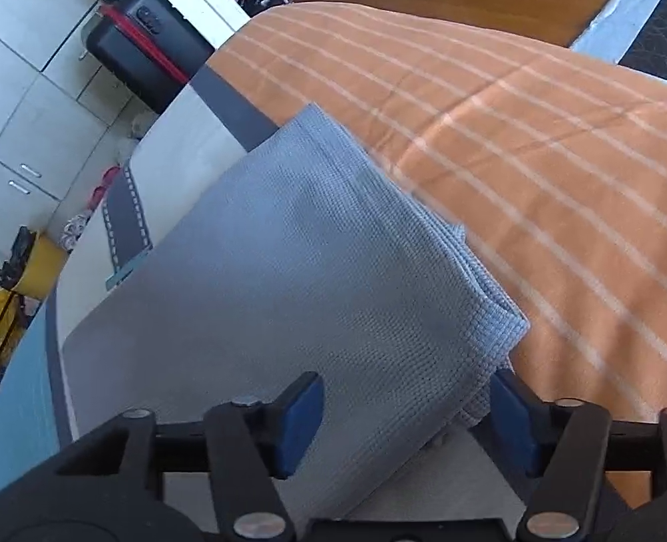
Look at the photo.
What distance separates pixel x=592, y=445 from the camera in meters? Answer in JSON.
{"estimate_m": 0.070}
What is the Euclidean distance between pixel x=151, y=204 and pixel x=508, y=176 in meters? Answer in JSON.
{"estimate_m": 0.357}
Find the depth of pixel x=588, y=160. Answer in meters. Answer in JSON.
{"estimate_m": 0.245}
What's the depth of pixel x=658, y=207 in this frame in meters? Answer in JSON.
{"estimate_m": 0.210}
